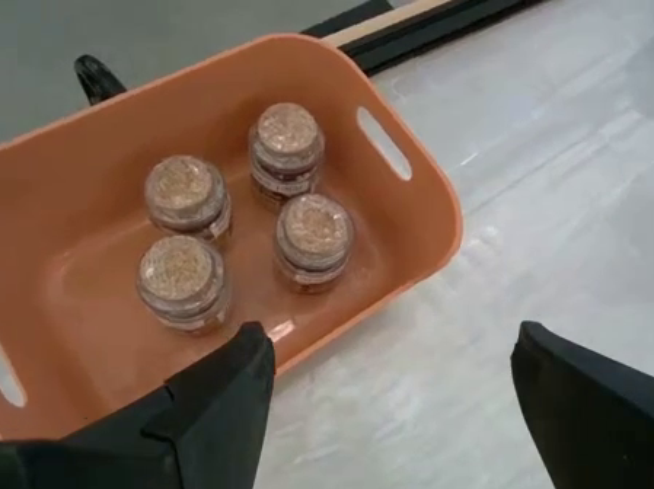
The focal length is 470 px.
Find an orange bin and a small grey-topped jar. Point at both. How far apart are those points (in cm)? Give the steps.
Orange bin: at (31, 232), depth ~ 23.4 cm
Small grey-topped jar: at (287, 137), depth ~ 24.2 cm
Offset across the image ~ 13.7 cm
Depth offset = 24.2 - 23.4 = 0.8 cm
Straight-line distance = sqrt(offset across the image**2 + depth offset**2) = sqrt(13.7**2 + 0.8**2) = 13.7 cm
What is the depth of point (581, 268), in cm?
31.3
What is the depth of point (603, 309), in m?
0.305
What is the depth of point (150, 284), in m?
0.207
